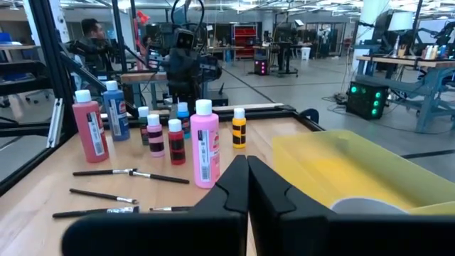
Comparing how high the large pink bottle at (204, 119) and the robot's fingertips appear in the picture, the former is higher.
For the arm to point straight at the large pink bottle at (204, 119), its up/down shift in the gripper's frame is 70 millimetres down.
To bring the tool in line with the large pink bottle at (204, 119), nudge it left.
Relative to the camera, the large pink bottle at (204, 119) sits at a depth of 388 millimetres.
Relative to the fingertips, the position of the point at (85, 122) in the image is higher.
